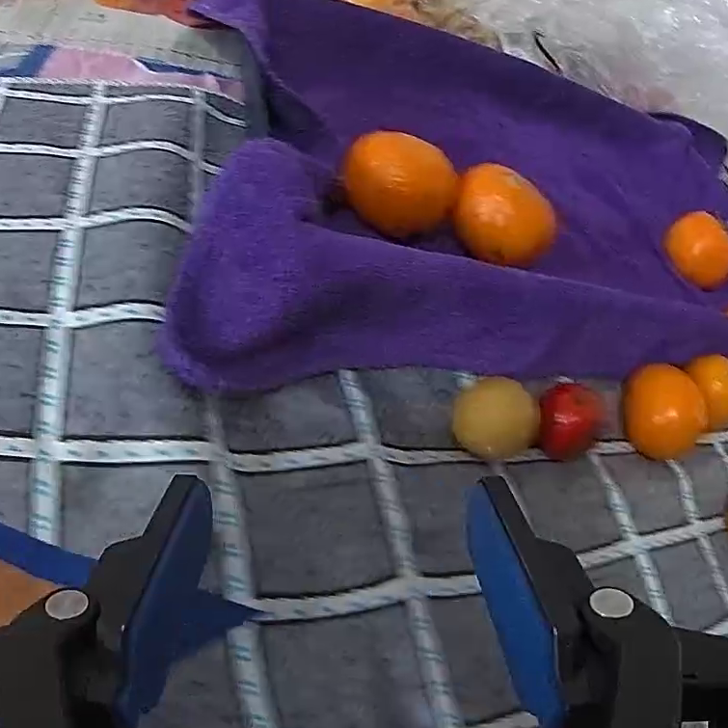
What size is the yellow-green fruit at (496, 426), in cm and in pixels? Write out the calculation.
Real span ≈ 2.3 cm
Endpoints: (496, 377), (496, 459)
Span in pixels = 459 - 377 = 82 px
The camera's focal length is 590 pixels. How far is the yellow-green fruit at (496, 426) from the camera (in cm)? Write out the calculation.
Depth = focal length × real span / span in pixels = 590 × 2.3 / 82 = 16.5 cm
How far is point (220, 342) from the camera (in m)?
0.147
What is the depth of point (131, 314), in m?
0.148
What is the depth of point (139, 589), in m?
0.076
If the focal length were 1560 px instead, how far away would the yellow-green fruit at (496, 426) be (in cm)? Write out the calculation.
Depth = focal length × real span / span in pixels = 1560 × 2.3 / 82 = 43.8 cm
